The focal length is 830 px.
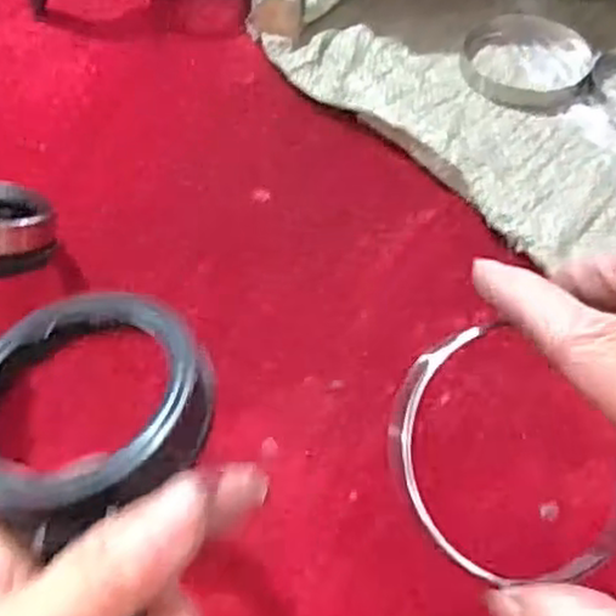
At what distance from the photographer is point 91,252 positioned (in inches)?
14.47

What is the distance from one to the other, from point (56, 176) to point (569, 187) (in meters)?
0.253

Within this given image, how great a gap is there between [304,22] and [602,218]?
20.6 cm

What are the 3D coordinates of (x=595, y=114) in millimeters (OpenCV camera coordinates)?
(154, -104, 446)

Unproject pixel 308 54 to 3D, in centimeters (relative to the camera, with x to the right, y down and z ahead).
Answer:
(0.0, -14.5, 46.5)

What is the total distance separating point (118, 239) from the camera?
37.5 centimetres

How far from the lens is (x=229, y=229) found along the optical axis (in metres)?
0.387

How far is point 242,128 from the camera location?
16.86 inches

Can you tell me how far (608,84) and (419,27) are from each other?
115mm

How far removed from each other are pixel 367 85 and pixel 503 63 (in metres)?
0.085

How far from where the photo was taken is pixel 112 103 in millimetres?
439

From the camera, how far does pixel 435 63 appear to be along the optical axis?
18.63 inches

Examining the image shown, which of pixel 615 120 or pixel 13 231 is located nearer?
pixel 13 231

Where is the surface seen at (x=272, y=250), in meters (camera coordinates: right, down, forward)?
(-0.016, -0.027, 0.383)

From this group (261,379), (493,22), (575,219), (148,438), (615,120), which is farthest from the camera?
(493,22)

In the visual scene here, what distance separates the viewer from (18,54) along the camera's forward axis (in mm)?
461

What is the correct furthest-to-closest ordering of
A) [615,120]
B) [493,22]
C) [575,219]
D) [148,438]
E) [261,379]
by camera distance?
[493,22], [615,120], [575,219], [261,379], [148,438]

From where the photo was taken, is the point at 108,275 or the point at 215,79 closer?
the point at 108,275

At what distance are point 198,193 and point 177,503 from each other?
0.765 ft

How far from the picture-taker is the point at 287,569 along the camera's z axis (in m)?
0.287

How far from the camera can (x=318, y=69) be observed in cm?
45.8

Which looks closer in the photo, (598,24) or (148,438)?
(148,438)

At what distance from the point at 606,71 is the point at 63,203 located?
1.031 ft
